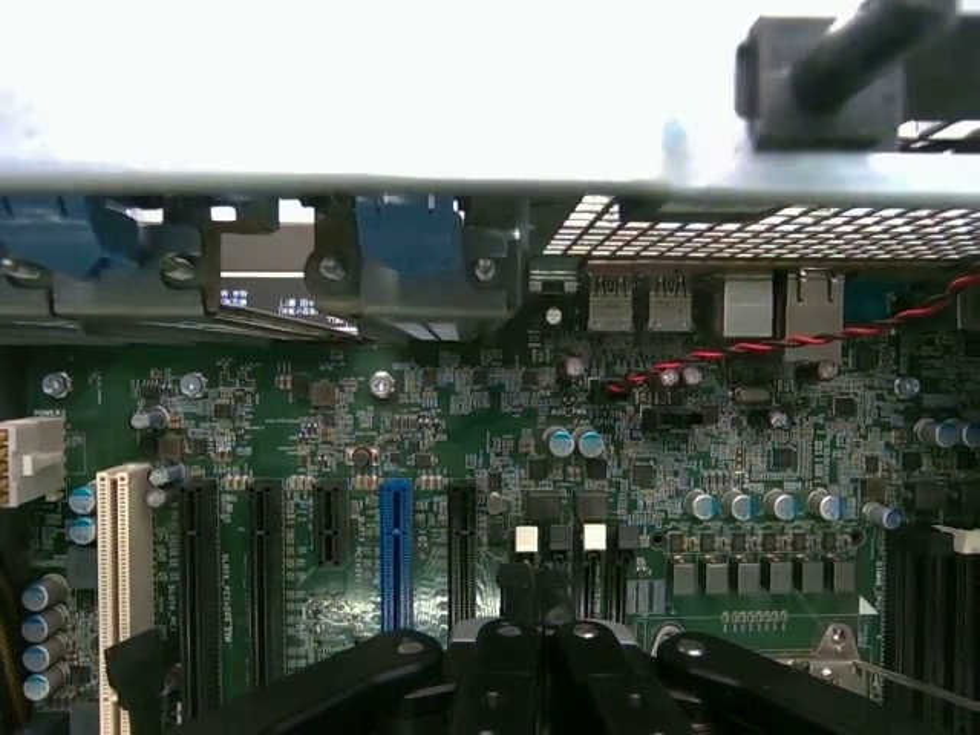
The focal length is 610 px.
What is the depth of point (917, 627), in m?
0.198
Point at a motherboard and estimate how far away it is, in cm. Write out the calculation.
Position in the image: (277, 506)
Opposite edges: (33, 542), (928, 504)
Span in the image = sqrt((928 - 33)**2 + (542 - 504)**2) = 896 px
Actual span ~ 28.9 cm
Depth = focal length * actual span / span in the image = 610 * 28.9 / 896 = 19.7 cm
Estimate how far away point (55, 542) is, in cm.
18.8
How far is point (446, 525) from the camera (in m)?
0.193
